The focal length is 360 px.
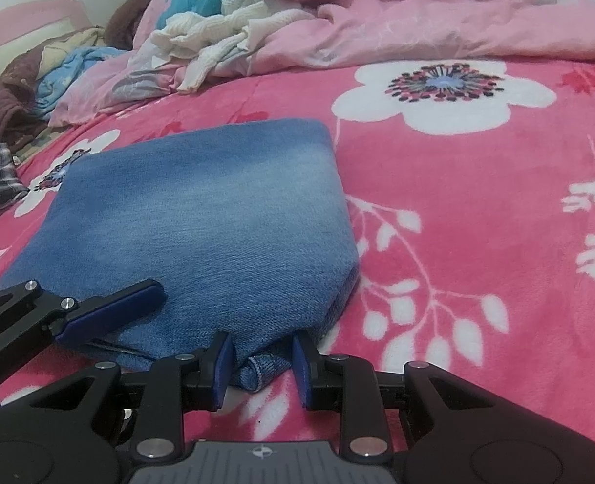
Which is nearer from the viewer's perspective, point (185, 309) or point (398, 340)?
point (398, 340)

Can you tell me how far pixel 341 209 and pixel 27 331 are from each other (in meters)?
0.171

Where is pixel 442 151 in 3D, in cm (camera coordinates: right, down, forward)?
(10.8, -6.7, 25.0)

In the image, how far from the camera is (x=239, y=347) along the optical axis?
0.152 metres

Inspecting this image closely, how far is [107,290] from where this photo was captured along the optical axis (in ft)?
0.569

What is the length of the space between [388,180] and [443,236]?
7.0 centimetres

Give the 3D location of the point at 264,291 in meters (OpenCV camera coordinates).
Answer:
(-0.015, 0.022, 0.160)

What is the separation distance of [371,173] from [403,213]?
5.5 centimetres

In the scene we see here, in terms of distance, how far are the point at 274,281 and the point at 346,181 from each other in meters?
0.117

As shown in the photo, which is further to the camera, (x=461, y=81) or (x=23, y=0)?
(x=23, y=0)

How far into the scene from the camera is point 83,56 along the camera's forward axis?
0.947 metres

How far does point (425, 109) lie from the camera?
313 millimetres

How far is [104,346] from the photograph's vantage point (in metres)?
0.160

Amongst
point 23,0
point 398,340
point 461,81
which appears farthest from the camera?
point 23,0

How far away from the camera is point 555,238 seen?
0.506ft

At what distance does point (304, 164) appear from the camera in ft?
0.757

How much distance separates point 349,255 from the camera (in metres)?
0.171

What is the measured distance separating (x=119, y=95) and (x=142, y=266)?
70.8 centimetres

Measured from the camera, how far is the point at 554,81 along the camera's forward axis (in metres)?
0.303

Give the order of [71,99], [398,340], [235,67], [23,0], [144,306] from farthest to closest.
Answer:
[23,0] → [71,99] → [235,67] → [144,306] → [398,340]

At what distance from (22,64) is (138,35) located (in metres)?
0.416

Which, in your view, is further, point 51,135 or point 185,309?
point 51,135

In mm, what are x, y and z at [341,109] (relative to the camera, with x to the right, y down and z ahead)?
(48, -139, 366)
